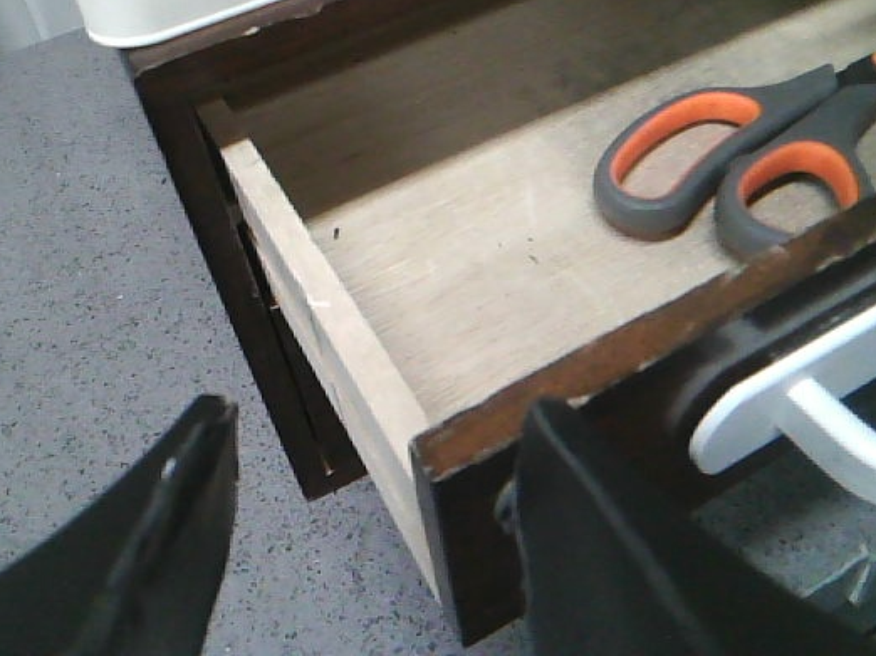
If this image were displayed mirrored, would the scissors at (x=803, y=126) show up on the left or right half?
Left.
If this photo were printed as a transparency, would the scissors at (x=803, y=126) appear on the right or left when viewed face-up?
Right.
